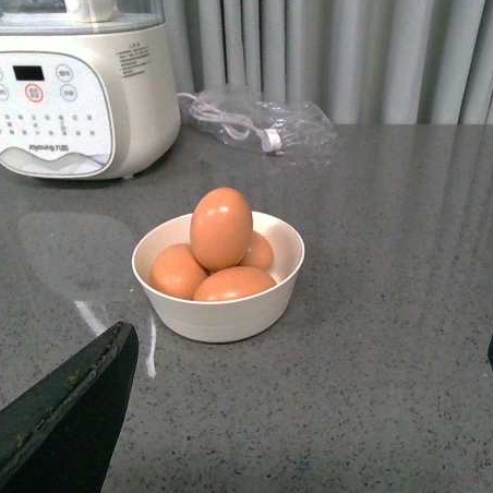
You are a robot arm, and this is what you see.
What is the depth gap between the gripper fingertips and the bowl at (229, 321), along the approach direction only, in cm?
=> ~12.7 cm
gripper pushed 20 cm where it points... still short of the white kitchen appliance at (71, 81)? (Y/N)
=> Y
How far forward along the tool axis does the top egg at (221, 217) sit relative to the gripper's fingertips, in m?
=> ~0.173 m
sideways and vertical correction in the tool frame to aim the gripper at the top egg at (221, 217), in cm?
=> left: 4.0 cm, then down: 6.0 cm
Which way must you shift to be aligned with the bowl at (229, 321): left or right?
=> left
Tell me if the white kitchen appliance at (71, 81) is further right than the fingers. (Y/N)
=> N
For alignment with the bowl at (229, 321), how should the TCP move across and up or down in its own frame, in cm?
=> left: 3.3 cm, then down: 10.7 cm
